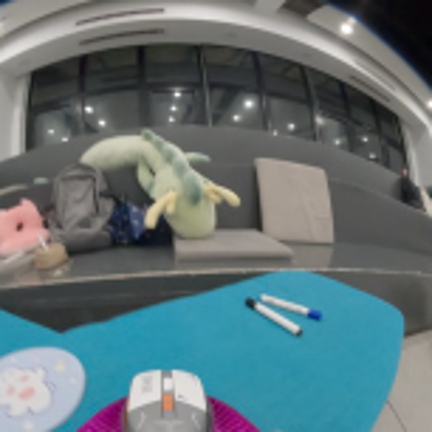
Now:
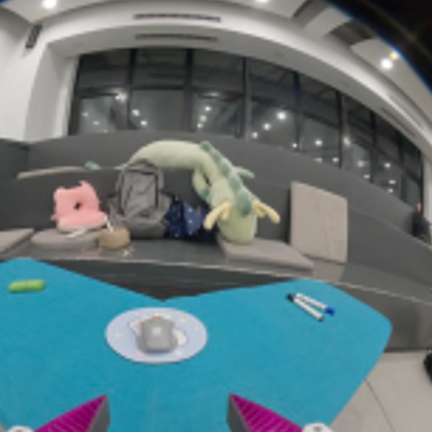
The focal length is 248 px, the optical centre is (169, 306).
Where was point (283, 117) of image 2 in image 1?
[246, 99]
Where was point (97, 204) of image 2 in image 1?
[40, 221]
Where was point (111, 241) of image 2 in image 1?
[45, 261]
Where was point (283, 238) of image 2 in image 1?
[255, 225]
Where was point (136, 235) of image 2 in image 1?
[77, 249]
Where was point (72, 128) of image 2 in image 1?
[29, 145]
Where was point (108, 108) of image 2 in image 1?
[63, 119]
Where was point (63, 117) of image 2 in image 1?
[19, 135]
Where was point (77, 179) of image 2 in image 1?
[18, 197]
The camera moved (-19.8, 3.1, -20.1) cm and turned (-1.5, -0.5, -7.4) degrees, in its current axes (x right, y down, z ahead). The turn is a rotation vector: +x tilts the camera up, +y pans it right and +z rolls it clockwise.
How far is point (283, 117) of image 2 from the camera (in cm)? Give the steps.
Match in image 1: (246, 99)
Lens distortion: too large to triangulate
Depth by eye ≈ 214.5 cm
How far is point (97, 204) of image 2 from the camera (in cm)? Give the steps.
Match in image 1: (40, 221)
Lens distortion: too large to triangulate
Depth by eye ≈ 136.9 cm
